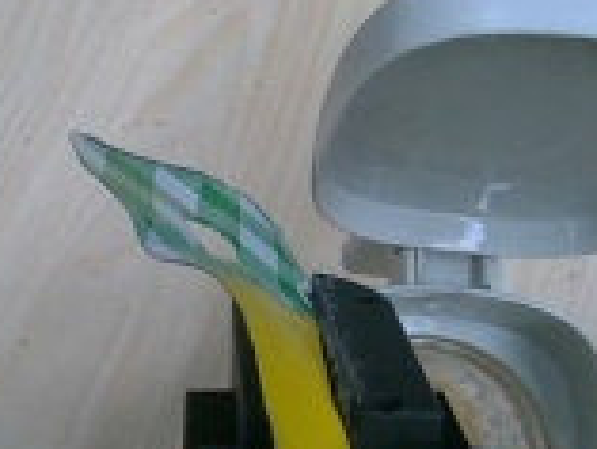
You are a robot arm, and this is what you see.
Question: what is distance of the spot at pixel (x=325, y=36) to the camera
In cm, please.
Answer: Roughly 33.2 cm

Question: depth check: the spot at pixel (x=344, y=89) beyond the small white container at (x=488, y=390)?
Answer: Nope

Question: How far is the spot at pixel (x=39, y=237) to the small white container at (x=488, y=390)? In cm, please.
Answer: Roughly 16.4 cm

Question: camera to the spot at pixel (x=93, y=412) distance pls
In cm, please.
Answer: Roughly 26.6 cm

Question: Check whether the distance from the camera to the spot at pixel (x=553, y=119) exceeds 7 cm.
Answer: Yep

